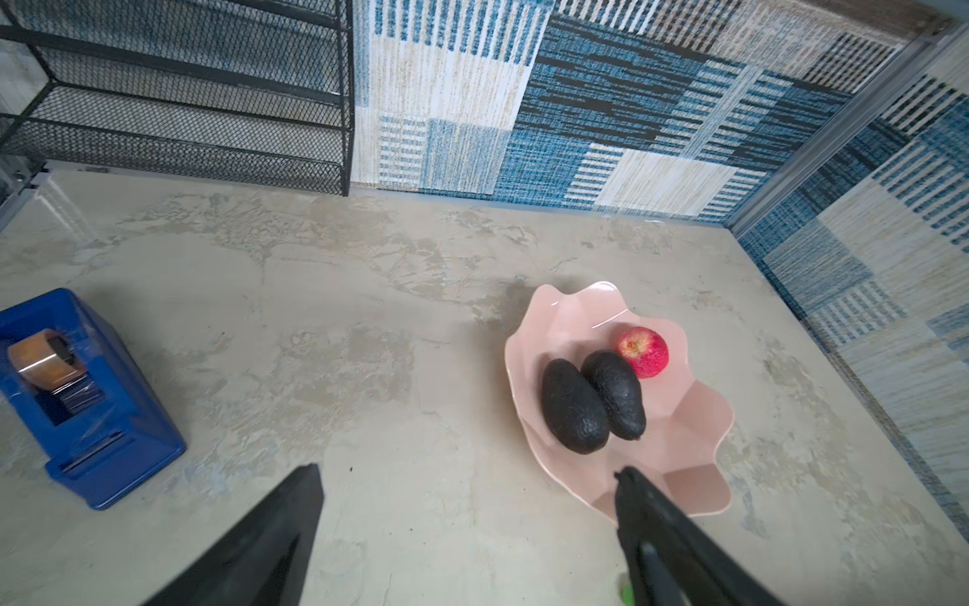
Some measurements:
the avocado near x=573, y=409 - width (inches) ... 2.3
